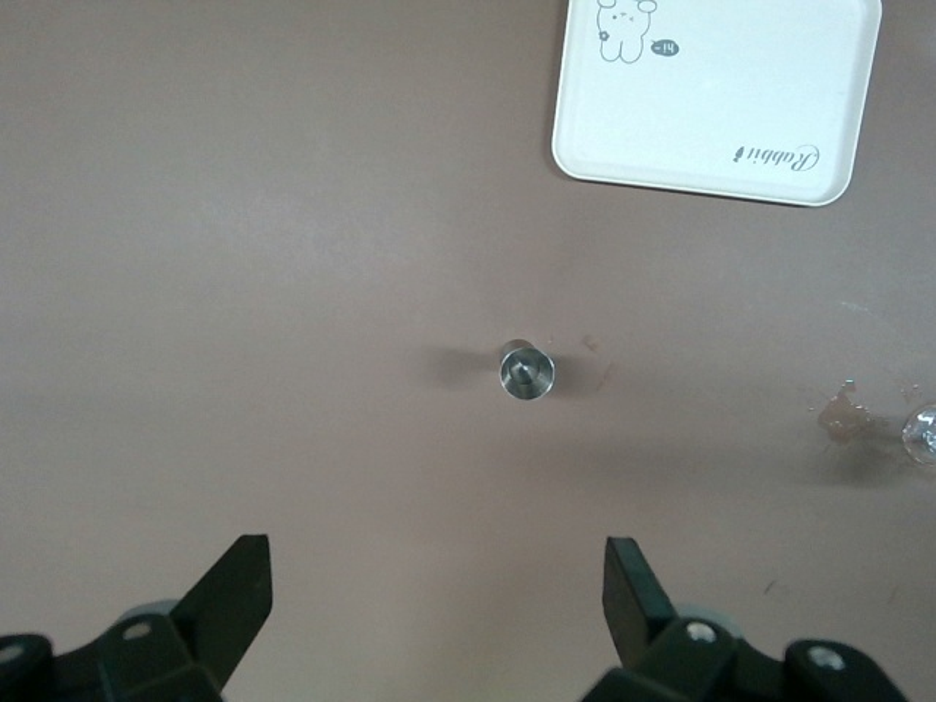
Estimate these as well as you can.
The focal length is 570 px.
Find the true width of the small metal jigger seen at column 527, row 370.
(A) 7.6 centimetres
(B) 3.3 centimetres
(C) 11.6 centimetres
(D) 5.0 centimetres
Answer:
(D)
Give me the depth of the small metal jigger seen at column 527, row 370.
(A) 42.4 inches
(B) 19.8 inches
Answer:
(B)
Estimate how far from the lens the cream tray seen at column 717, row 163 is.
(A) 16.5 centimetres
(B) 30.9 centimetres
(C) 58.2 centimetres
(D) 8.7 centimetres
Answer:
(C)
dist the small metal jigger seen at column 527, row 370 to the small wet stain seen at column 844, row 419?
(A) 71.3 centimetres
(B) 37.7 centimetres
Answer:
(B)
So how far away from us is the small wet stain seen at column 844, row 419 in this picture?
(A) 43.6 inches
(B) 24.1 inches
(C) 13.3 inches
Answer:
(B)
